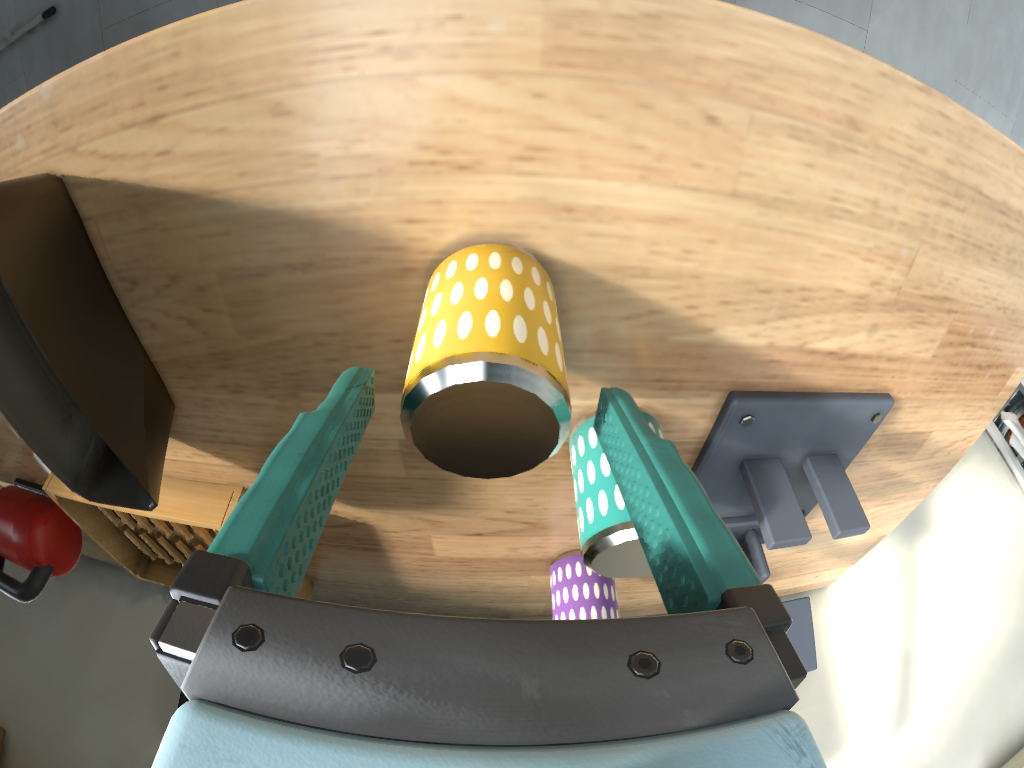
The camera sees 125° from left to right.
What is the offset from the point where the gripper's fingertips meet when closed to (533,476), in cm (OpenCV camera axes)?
(2.4, 5.9, 15.2)

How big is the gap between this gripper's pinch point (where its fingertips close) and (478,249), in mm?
65

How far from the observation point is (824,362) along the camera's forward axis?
25.0 centimetres

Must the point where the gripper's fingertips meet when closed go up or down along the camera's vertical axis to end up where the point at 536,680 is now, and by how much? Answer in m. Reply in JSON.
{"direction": "down", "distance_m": 0.031}

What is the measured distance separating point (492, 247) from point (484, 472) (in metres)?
0.092

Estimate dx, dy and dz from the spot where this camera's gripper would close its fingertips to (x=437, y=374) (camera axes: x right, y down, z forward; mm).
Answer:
(-13, -8, -28)

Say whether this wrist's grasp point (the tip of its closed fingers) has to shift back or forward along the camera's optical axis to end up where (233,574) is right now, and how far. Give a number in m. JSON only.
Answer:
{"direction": "back", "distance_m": 0.103}

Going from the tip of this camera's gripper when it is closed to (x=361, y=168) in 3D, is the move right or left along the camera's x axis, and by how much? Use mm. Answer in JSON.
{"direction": "left", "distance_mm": 53}

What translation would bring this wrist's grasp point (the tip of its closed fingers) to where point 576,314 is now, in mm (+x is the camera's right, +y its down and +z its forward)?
(41, -39, 60)

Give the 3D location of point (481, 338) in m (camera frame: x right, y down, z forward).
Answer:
(-0.009, -0.014, 0.145)

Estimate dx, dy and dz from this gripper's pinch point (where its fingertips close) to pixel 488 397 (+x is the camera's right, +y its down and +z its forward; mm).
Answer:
(2, -1, -26)

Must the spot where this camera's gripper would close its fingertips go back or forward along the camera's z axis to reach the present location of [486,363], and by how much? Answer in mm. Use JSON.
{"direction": "back", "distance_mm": 30}

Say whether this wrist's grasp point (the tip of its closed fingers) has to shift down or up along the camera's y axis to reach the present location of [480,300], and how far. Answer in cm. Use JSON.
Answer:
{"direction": "up", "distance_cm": 3.4}

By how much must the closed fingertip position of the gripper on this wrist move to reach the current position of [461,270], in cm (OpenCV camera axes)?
(-1.1, -5.0, 1.1)

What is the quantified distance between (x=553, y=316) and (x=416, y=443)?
0.070 m

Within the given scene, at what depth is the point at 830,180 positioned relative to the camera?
17.1cm

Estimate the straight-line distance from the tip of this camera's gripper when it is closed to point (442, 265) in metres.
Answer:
0.065

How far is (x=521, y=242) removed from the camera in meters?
0.200

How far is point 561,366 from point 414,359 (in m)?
0.050

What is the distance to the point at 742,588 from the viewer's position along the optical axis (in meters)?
0.077
